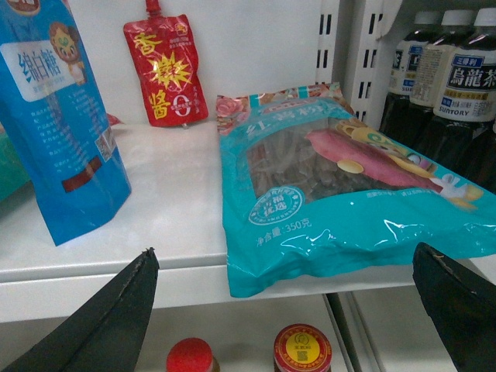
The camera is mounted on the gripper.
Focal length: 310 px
The gripper should point straight at the red pouch. How far must it move in each in-plane direction?
Options: right 141mm, up 32mm | left 141mm, up 32mm | left 141mm, down 32mm | right 141mm, down 32mm
left 141mm, up 32mm
How far ahead of the fingertips, along the gripper's axis, is the red pouch?
Options: 105mm | 209mm | 415mm
415mm
How far is the teal packet at <328, 199> in front of your fingers, counting only the gripper's forward direction?
Options: 113mm | 53mm
113mm
How far must I translate sideways so my jaws align with the teal packet at <328, 199>?
Options: right 42mm | left 42mm
right 42mm
